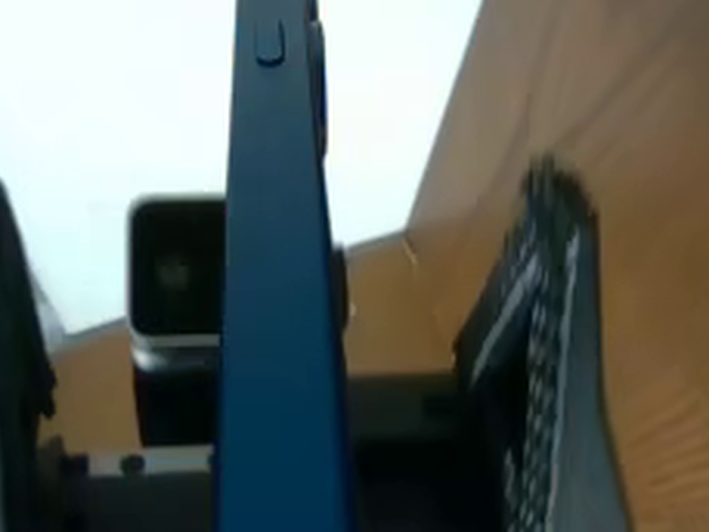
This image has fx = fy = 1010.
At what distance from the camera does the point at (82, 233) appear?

around 74.8 centimetres

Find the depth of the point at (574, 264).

around 16.1 centimetres

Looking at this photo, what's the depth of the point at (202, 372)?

around 25.0 centimetres

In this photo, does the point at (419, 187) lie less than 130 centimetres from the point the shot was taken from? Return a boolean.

true

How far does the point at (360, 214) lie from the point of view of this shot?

around 92.7 centimetres

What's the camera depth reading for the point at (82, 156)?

around 65.5 centimetres

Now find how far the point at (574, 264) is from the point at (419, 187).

around 75.8 centimetres

